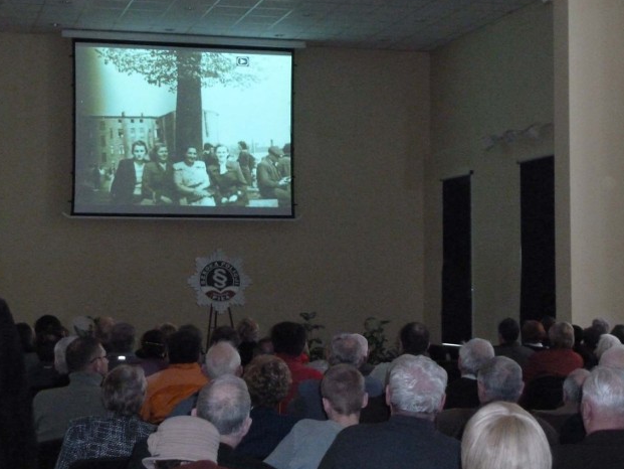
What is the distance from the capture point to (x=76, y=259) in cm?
1270

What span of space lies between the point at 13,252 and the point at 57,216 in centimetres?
70

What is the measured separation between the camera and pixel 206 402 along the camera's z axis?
3.47 meters

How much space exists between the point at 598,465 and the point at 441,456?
0.49 meters

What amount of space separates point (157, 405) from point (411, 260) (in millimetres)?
8964

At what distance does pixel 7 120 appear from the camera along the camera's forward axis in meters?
12.5

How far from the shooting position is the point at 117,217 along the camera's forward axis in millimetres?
12697

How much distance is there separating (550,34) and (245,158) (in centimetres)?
417

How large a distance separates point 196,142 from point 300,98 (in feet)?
5.29

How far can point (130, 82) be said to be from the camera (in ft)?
41.3

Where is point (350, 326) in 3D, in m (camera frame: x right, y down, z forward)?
(0.52, 1.25, 13.63)

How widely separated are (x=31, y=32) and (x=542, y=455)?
11455 millimetres

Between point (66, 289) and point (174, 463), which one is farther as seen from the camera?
point (66, 289)

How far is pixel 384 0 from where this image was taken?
1113 centimetres

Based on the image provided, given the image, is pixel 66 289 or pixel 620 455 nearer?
pixel 620 455

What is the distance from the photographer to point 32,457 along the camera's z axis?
145 centimetres

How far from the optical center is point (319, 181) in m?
13.6

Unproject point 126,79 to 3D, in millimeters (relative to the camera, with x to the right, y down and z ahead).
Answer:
(-2323, -1940, 12565)

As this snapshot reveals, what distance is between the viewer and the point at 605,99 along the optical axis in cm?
877

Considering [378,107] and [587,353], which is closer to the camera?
[587,353]

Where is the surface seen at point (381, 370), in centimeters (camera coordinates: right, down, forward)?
(41, 81, 596)

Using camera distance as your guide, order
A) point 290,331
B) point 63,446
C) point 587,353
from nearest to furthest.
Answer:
point 63,446
point 290,331
point 587,353

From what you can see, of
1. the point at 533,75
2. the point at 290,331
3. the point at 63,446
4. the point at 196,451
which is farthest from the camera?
the point at 533,75
